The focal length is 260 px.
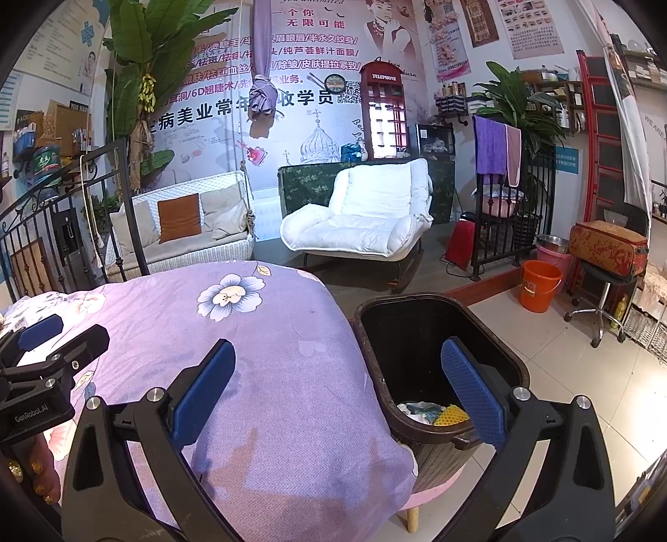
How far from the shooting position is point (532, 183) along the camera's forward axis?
1.545 meters

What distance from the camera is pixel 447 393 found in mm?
456

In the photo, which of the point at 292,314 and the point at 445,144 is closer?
the point at 292,314

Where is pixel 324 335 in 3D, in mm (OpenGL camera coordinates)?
(-19, -84, -323)

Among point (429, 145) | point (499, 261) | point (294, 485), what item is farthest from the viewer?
point (429, 145)

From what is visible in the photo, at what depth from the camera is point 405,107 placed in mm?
2581

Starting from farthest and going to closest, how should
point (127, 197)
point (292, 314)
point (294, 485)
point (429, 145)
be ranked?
point (429, 145), point (127, 197), point (292, 314), point (294, 485)

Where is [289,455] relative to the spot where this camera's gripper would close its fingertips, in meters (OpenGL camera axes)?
(-0.041, -0.116, -0.040)

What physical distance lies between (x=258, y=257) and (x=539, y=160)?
8.379ft

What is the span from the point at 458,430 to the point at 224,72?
3124 millimetres

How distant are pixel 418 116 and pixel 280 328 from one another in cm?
325.6

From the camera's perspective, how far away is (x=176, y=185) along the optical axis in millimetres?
1651

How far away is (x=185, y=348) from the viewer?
320 millimetres

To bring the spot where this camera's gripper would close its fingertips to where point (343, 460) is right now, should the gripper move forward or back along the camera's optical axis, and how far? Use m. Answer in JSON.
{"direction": "forward", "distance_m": 0.037}

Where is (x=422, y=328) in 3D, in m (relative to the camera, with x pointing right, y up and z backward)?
(0.169, -0.117, -0.486)

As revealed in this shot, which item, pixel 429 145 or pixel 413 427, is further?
pixel 429 145

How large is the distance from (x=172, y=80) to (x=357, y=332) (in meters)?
2.741

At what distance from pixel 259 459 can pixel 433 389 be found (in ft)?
1.496

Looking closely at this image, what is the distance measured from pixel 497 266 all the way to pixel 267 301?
169.5 centimetres

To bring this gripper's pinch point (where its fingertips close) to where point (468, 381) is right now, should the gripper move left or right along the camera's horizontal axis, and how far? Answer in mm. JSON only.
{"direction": "right", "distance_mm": 47}

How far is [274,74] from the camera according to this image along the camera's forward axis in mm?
2090

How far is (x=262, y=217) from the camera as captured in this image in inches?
101.96

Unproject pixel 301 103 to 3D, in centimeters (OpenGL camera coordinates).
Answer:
(-39.9, 177.9, -230.7)

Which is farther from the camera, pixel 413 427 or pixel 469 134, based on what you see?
pixel 469 134

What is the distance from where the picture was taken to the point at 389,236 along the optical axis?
1.218 meters

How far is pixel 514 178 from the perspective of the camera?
49.51 inches

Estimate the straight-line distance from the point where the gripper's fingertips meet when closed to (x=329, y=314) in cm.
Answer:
24.4
